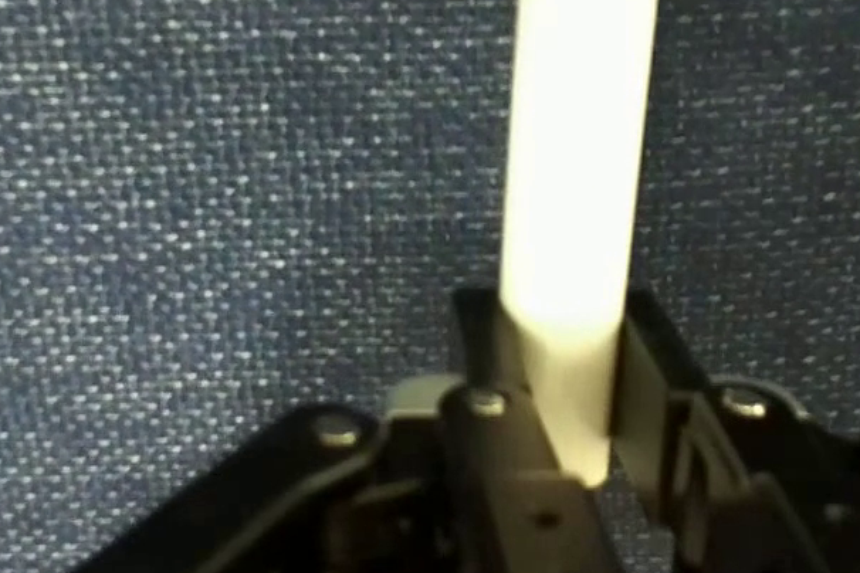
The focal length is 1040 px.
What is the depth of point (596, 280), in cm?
15.3
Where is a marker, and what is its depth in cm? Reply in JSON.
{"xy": [591, 44], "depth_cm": 14.1}
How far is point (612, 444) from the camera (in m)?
0.163
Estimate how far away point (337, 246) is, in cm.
21.3
